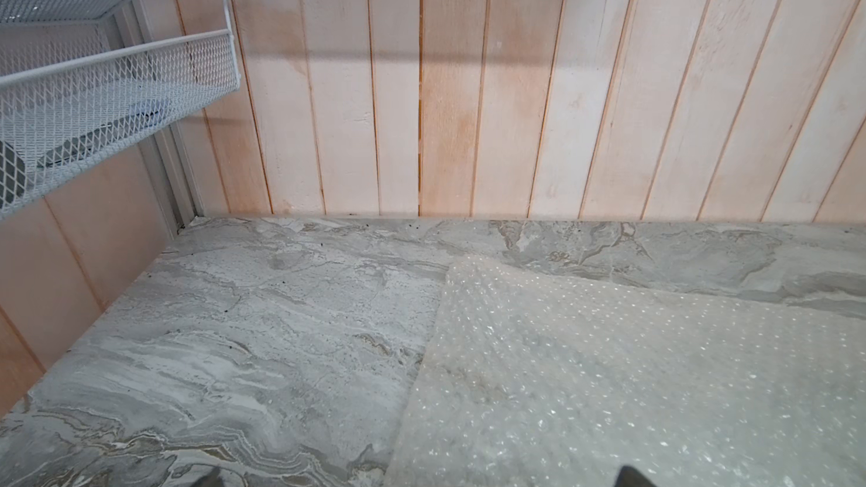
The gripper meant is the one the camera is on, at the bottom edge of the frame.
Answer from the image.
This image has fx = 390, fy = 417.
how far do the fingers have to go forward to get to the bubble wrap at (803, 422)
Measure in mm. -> 107
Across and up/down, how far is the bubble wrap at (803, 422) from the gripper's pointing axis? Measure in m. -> right 0.232, down 0.099
